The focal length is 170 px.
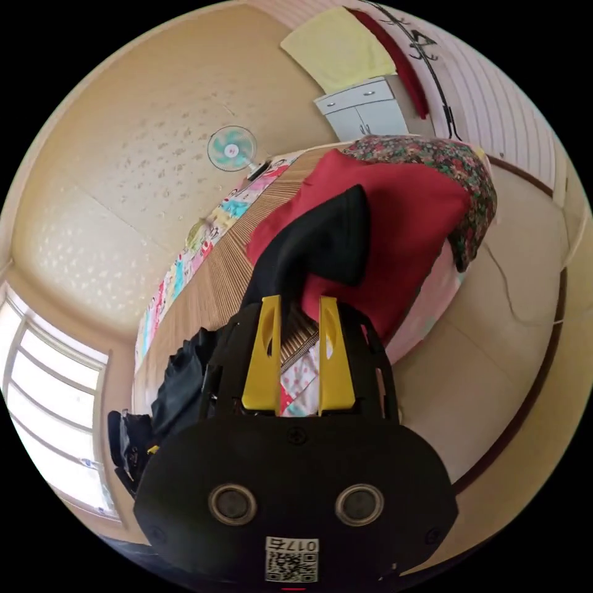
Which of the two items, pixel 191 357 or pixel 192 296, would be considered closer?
pixel 191 357

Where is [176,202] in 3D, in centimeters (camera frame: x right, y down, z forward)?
(-116.1, -96.5, 126.4)

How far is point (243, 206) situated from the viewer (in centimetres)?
102.7

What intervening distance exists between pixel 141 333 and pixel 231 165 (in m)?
1.901

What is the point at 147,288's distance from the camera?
1.566 metres

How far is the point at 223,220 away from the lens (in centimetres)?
114.1

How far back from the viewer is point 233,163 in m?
1.123

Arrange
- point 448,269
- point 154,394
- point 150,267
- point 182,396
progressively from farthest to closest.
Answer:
point 150,267, point 154,394, point 182,396, point 448,269

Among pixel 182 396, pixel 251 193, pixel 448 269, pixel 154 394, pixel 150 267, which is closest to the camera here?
pixel 448 269

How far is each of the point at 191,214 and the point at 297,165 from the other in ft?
3.919

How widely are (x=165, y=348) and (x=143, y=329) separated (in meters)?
1.073

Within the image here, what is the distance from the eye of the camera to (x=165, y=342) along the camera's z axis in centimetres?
85.7

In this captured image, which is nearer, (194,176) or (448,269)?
(448,269)

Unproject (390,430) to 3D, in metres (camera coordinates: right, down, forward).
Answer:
(0.031, 0.042, 0.044)

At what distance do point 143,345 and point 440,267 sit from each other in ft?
6.687

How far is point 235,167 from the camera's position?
118.4 centimetres

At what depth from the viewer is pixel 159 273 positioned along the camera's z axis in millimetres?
1564

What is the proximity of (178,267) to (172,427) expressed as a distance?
4.541 feet

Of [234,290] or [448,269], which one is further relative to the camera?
[234,290]

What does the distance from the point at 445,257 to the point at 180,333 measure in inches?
41.95

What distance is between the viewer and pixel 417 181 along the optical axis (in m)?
0.150

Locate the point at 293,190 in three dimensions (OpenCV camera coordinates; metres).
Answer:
(-0.018, -0.528, 0.715)

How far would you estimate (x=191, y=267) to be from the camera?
1135 millimetres
